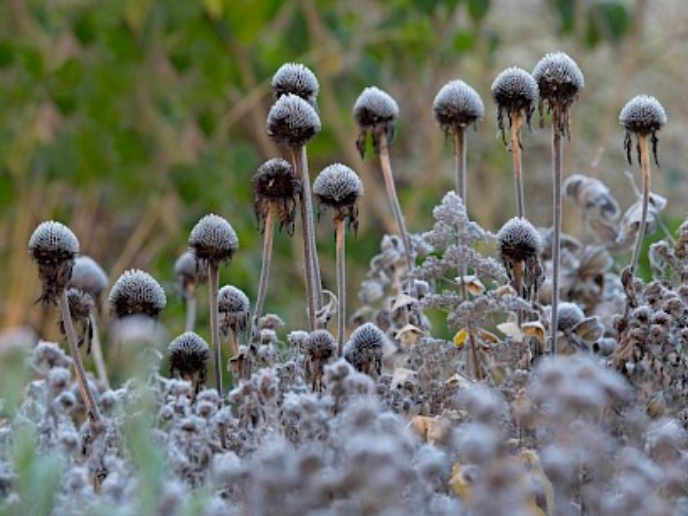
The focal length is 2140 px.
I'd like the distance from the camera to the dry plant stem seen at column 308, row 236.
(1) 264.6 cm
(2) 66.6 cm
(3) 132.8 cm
3
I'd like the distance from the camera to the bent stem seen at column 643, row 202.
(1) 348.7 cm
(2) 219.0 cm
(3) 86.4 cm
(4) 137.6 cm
4
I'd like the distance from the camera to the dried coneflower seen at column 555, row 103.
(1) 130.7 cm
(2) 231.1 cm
1
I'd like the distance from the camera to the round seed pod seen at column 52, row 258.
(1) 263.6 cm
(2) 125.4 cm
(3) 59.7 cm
2
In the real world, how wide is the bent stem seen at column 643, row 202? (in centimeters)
0.4 cm
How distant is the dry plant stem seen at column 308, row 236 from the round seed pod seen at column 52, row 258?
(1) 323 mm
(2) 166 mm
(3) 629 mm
2
